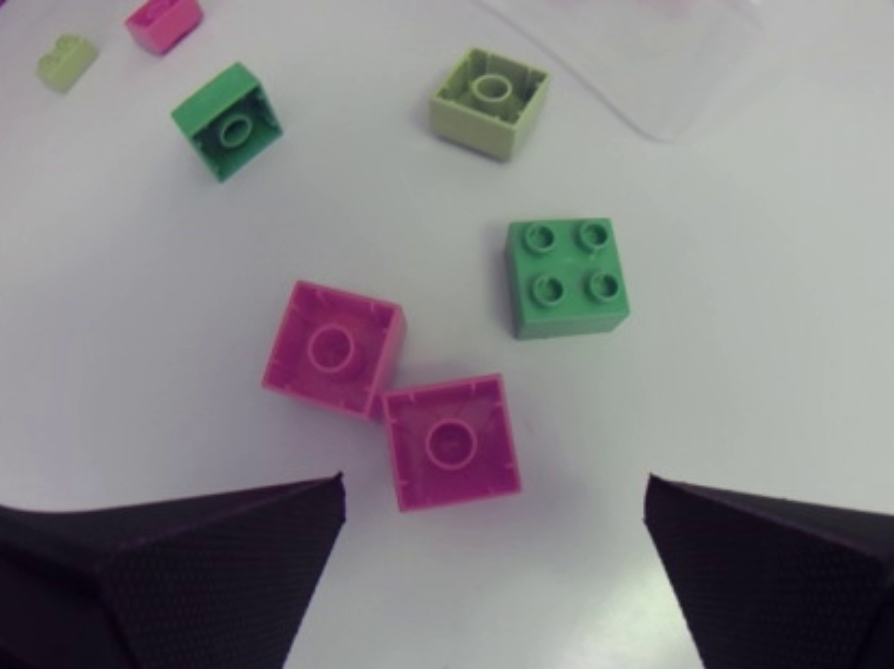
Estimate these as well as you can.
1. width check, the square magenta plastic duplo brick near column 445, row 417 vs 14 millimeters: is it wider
yes
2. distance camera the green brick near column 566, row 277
approx. 138 millimeters
